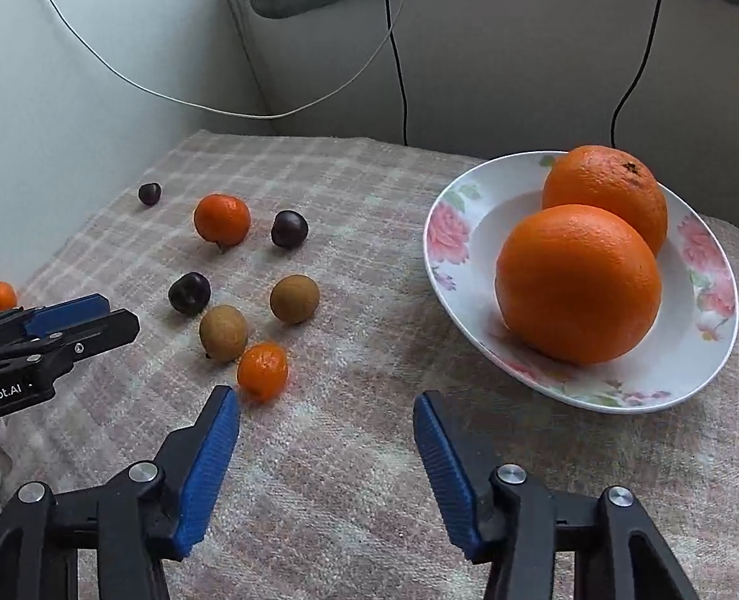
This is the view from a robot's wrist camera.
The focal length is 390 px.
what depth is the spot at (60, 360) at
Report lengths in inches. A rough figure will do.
Approx. 5 in.
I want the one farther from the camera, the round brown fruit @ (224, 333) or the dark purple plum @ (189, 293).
The dark purple plum.
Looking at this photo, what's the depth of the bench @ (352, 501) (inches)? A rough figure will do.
Approx. 6 in.
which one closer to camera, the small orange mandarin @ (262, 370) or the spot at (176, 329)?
The small orange mandarin @ (262, 370).
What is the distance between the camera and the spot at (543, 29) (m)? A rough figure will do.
Approx. 0.28 m.
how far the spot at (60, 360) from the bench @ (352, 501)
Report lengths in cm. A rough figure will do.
Approx. 14 cm.
